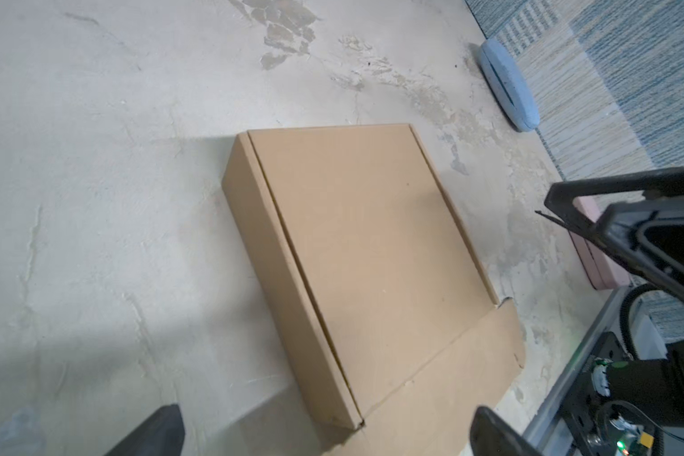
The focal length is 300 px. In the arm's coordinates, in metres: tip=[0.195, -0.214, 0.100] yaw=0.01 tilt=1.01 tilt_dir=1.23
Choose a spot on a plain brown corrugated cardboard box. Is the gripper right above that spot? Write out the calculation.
Plain brown corrugated cardboard box: pixel (402, 343)
Where the gripper would land: (243, 419)
Error right in the image ~ 0.071 m
Error up in the image ~ 0.034 m
Image right, in the arm's axes = (cos(yaw), sin(yaw)) = (cos(0.01), sin(0.01)) = (1.000, 0.010)
Image up, in the arm's axes = (-sin(yaw), cos(yaw)) = (-0.010, 1.000)
Move = error right * image right + error up * image up = 0.071 * (1.000, 0.010) + 0.034 * (-0.010, 1.000) = (0.071, 0.035) m
Goal = tip + move = (0.195, -0.214) + (0.071, 0.035) = (0.266, -0.179) m
Length of the move = sqrt(0.071**2 + 0.035**2) = 0.079 m
Lined up (within 0.02 m)? 0.079 >= 0.02, so no
